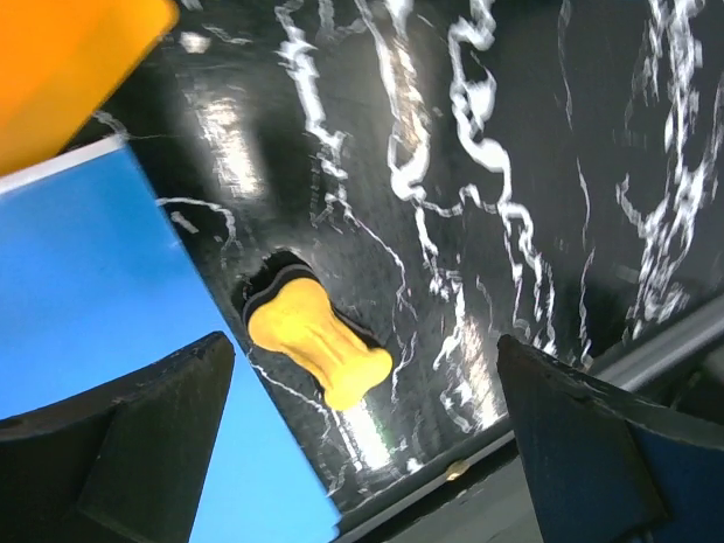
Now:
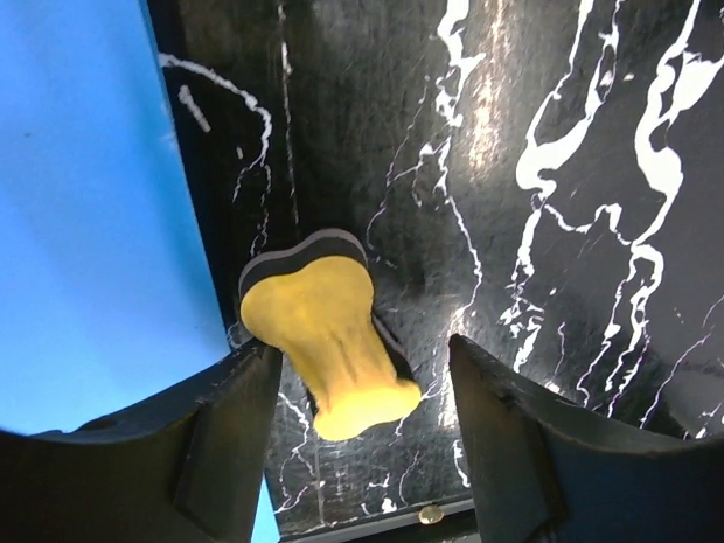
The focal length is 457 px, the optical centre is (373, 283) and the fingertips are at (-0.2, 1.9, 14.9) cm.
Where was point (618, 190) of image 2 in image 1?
[467, 176]
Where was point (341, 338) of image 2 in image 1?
[319, 332]
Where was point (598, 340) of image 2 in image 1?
[510, 280]
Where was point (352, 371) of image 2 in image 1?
[336, 353]
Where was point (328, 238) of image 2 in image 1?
[288, 272]
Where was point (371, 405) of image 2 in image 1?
[359, 374]
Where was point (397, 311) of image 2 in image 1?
[355, 306]
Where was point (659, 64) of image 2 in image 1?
[450, 95]
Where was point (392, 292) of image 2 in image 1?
[346, 294]
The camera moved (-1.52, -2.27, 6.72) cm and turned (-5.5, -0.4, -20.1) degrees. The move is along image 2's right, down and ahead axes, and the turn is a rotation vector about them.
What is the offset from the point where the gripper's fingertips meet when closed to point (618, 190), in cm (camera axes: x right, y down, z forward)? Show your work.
In image 1: (467, 176)
Lens distortion: small
With the camera's turn undone = (467, 176) rotated by (5.5, 0.4, 20.1) degrees = (512, 170)
Disparity in x = 512 - 618 = -106 px
Pixels from centre = 512 - 373 = 139 px
Depth = (focal length × move right - pixels from centre × move ahead) / disparity = (457 × (-1.52) - 139 × 6.72) / (-106) = (-694.64 - 934.08) / (-106) = -1628.72 / (-106) = 15.4 cm
Right of the camera ≈ 8.4 cm
Down from the camera ≈ -3.2 cm
From the fingertips = (right, down, depth) - fingertips = (8.4, -3.2, 15.4) - (-0.2, 1.9, 14.9) = (8.6, -5.1, 0.5) cm
Between the fingers? no
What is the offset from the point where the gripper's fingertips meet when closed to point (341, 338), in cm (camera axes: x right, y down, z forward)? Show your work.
In image 1: (319, 332)
Lens distortion: small
With the camera's turn undone = (319, 332) rotated by (5.5, 0.4, 20.1) degrees = (316, 268)
Disparity in y = 268 - 338 = -70 px
Pixels from centre = 268 - 283 = -15 px
Depth = (focal length × move down - pixels from centre × move ahead) / disparity = (457 × (-2.27) - (-15) × 6.72) / (-70) = (-1037.39 - (-100.8)) / (-70) = -936.59 / (-70) = 13.4 cm
Right of the camera = (x - centre x) × depth / focal length = (341 - 373) × 13.4 / 457 = -0.9 cm
Down from the camera = (y - centre y) × depth / focal length = (338 - 283) × 13.4 / 457 = 1.6 cm
From the fingertips = (right, down, depth) - fingertips = (-0.9, 1.6, 13.4) - (-0.2, 1.9, 14.9) = (-0.7, -0.3, -1.5) cm
Between the fingers? maybe
